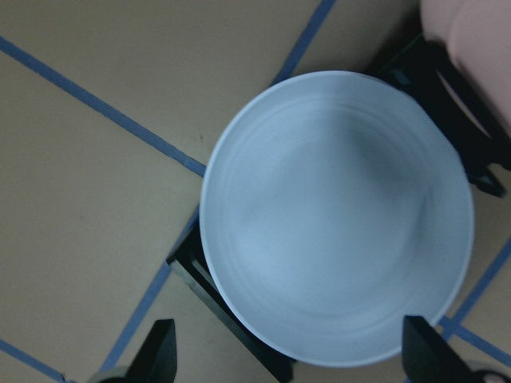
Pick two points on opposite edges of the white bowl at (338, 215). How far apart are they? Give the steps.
Physical size ≈ 19.3 cm
Opposite edges: (227, 304), (441, 133)
Apparent size = √((441 - 227)² + (304 - 133)²) = 274 px
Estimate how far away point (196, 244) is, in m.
0.274
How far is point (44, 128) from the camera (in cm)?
30.2
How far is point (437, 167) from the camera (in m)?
0.277
